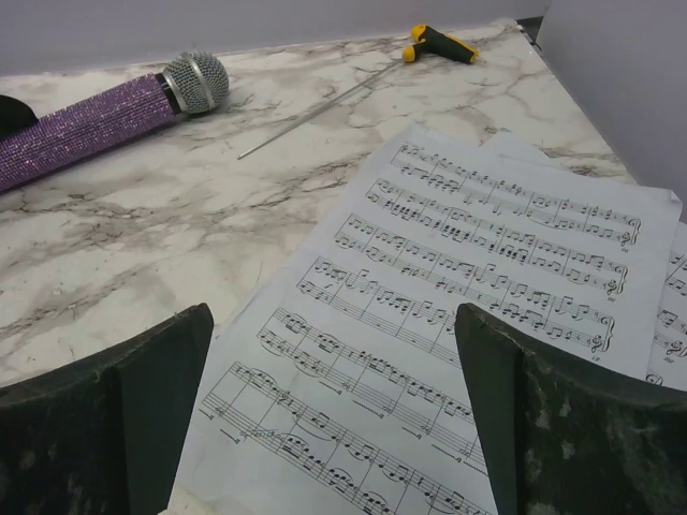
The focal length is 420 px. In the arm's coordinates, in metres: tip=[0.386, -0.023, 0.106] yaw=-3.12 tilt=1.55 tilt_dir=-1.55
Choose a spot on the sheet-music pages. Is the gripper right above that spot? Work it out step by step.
Sheet-music pages: at (472, 279)
Where the gripper would land: (345, 408)
Offset right in the picture ≈ 0.081 m
Offset up in the picture ≈ 0.078 m
Picture right, in the arm's axes = (cos(yaw), sin(yaw)) = (cos(-3.12), sin(-3.12)) = (-1.000, -0.022)
Picture up, in the arm's axes = (-sin(yaw), cos(yaw)) = (0.022, -1.000)
Move = offset right · picture right + offset up · picture up = 0.081 · (-1.000, -0.022) + 0.078 · (0.022, -1.000) = (-0.079, -0.080) m
New position = tip + move = (0.386, -0.023) + (-0.079, -0.080) = (0.307, -0.103) m
Length of the move = √((-0.079)² + (-0.080)²) = 0.112 m
Lined up (within 0.02 m)? 0.112 ≥ 0.02, so no
